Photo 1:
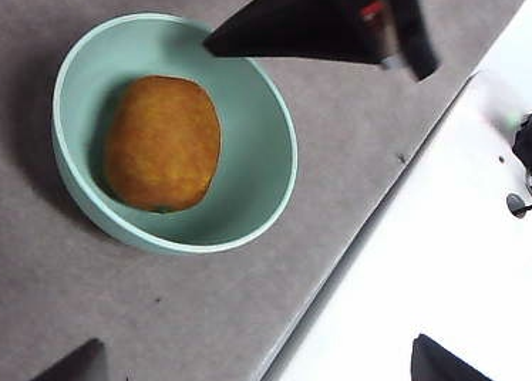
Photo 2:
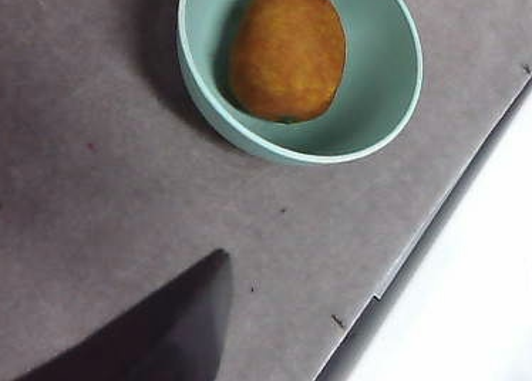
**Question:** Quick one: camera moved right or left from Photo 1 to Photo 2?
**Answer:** Left.

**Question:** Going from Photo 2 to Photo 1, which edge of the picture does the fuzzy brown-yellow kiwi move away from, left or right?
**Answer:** Right.

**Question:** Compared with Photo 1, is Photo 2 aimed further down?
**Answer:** Yes.

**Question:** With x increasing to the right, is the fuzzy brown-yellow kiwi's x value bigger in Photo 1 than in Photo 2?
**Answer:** No.

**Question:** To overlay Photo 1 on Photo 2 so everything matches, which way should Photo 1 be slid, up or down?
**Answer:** Up.

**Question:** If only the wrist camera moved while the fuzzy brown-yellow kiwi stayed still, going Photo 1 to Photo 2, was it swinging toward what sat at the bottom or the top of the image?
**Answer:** The bottom.

